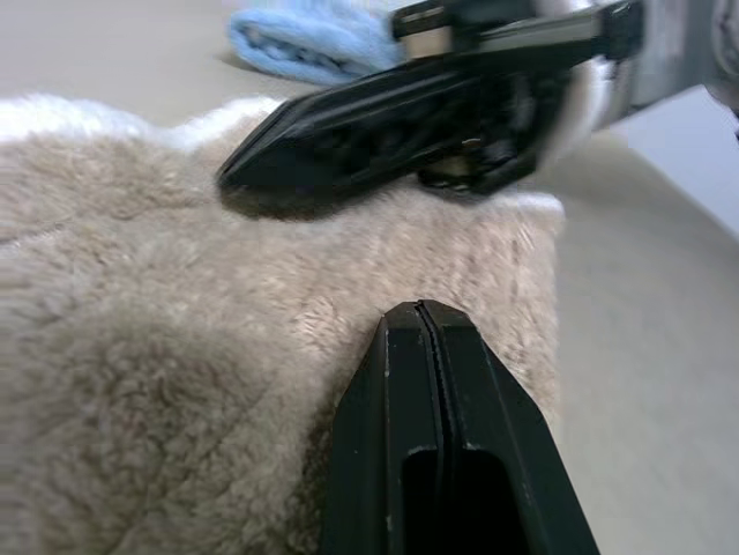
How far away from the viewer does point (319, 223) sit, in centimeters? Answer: 11.6 centimeters
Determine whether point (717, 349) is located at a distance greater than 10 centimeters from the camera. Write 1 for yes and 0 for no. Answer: 1
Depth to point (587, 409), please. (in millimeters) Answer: 126 millimeters
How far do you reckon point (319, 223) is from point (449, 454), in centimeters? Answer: 7.1 centimeters
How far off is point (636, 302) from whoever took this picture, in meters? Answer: 0.170 meters
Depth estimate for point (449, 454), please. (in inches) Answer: 2.4 inches
